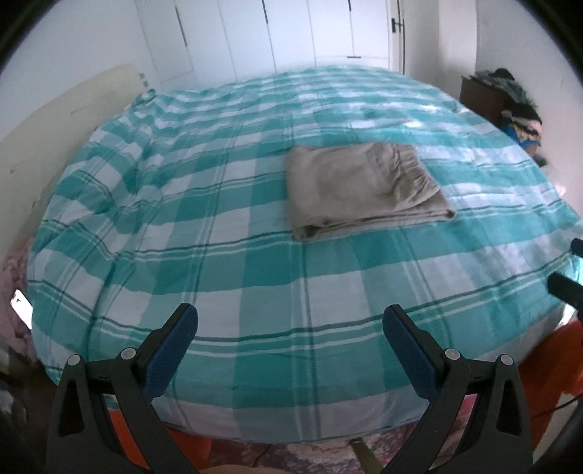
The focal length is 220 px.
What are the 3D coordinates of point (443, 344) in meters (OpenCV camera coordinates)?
(0.191, 0.128, 0.207)

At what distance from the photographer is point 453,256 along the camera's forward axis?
11.34 inches

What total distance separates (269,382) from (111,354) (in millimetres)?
254

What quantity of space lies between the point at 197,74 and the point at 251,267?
87.73 inches

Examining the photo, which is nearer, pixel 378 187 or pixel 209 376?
pixel 209 376

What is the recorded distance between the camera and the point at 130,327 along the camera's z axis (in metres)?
0.271

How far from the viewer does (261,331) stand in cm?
27.2

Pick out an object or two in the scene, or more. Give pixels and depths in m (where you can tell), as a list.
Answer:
- patterned rug [310, 456]
- beige pants [361, 186]: 0.403 m

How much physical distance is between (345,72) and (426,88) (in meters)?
0.529

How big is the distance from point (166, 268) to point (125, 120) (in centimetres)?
74.7

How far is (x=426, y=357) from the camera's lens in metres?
0.061

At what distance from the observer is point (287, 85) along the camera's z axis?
3.177 feet

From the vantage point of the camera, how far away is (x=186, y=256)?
14.95 inches

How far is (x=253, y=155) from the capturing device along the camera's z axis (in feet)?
1.798

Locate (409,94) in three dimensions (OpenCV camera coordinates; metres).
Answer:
(0.546, -0.660, 0.750)

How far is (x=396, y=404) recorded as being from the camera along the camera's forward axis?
0.182 meters

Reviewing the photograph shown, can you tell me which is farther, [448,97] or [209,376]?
[448,97]
